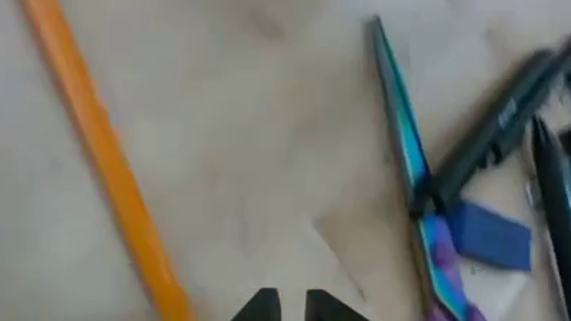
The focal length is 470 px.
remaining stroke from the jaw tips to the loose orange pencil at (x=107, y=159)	0.019m
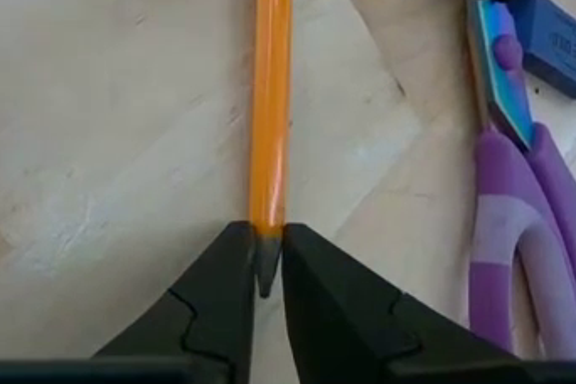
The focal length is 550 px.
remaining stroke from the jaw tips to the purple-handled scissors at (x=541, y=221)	0.033m
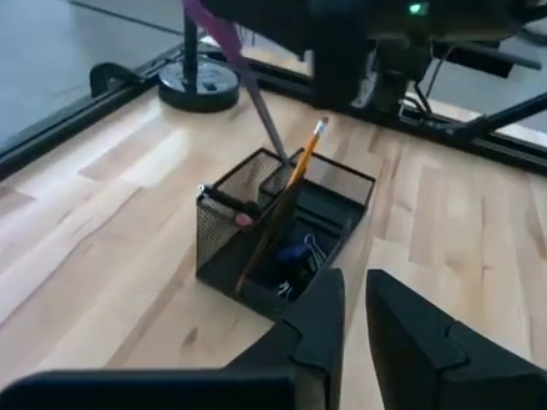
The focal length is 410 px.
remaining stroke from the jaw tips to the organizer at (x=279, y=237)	0.295m
